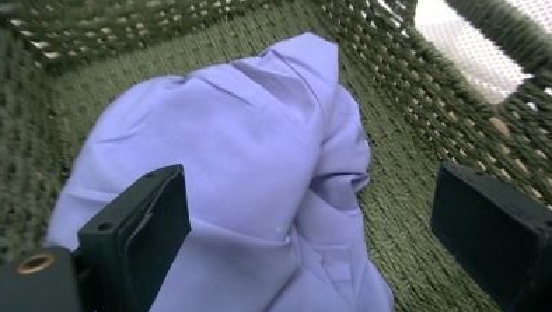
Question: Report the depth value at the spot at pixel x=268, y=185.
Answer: It's 14.6 cm away.

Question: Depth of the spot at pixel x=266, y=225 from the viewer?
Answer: The spot at pixel x=266, y=225 sits about 13.6 cm away.

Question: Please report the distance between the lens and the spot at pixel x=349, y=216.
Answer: It's roughly 17.5 cm from the lens.

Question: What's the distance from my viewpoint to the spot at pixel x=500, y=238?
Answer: Roughly 6.2 cm.

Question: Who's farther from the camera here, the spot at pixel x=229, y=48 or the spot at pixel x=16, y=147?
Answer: The spot at pixel x=229, y=48, I'd say.

